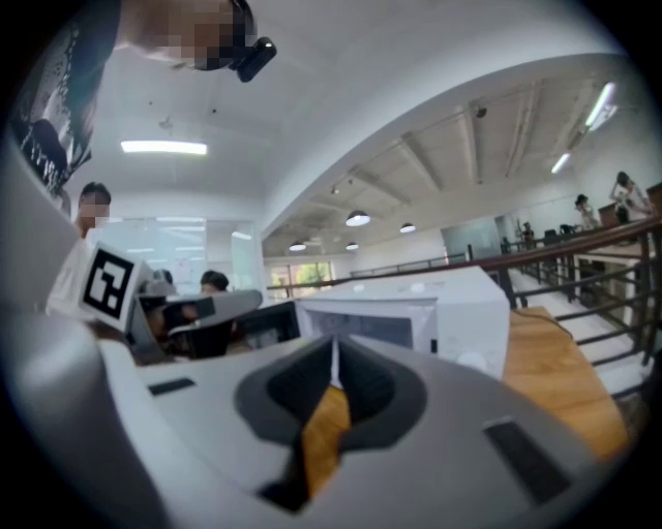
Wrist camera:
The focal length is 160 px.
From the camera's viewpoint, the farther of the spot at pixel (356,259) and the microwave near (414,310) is the spot at pixel (356,259).
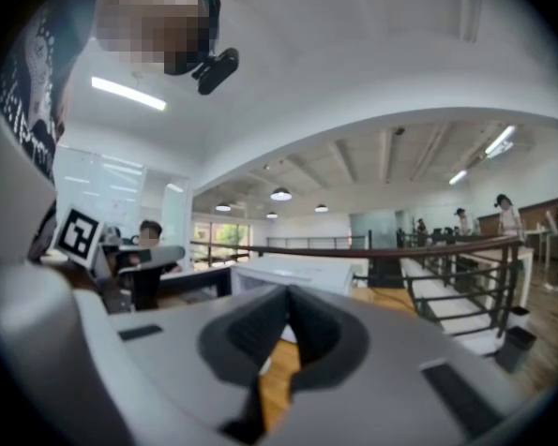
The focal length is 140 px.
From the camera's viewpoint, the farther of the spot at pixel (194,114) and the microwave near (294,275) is the spot at pixel (194,114).
